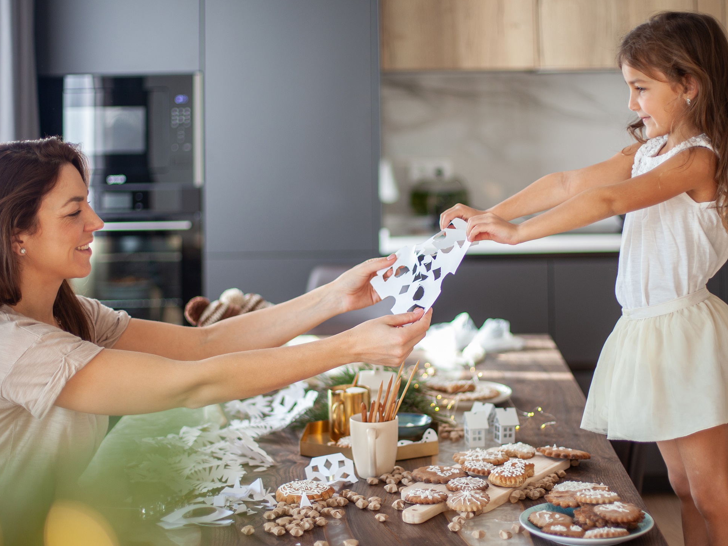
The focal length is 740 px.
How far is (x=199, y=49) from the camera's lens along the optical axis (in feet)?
10.9

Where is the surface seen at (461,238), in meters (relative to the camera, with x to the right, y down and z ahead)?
(0.17, -0.06, 1.31)

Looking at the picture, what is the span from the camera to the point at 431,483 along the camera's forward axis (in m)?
1.05

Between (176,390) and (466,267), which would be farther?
(466,267)

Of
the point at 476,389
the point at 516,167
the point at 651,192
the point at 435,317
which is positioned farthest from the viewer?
the point at 516,167

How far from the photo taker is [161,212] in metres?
3.35

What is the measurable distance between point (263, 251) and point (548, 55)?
163 centimetres

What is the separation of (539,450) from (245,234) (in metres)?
2.37

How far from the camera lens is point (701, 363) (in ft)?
4.29

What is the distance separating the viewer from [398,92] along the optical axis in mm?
3914

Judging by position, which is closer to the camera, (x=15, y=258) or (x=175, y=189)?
(x=15, y=258)

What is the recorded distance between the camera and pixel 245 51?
3302mm

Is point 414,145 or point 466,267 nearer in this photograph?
point 466,267

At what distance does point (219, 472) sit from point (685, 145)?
1.03 meters

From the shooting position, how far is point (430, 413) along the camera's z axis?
138 cm

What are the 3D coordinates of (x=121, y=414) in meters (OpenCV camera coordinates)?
(-0.36, 0.21, 1.09)

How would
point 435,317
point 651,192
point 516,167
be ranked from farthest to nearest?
point 516,167 → point 435,317 → point 651,192

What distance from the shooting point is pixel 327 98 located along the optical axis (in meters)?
3.29

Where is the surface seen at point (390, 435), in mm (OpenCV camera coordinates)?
(39, 243, 1099)

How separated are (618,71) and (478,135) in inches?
29.9

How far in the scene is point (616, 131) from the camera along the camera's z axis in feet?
12.7

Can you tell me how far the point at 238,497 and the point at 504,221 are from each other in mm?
652

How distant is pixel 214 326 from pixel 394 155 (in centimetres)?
256
